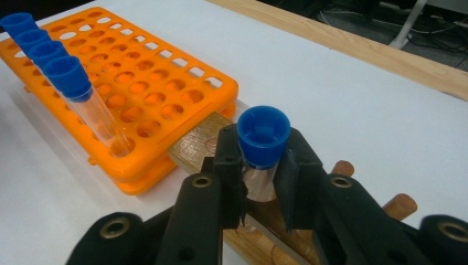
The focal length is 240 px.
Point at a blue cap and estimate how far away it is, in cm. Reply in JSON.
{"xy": [264, 125], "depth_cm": 8.3}
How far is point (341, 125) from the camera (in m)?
0.24
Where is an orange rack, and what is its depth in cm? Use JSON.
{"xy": [161, 89], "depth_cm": 20.2}
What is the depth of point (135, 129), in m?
0.17
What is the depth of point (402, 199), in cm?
11.3
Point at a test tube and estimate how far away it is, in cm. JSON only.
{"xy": [64, 71], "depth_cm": 11.6}
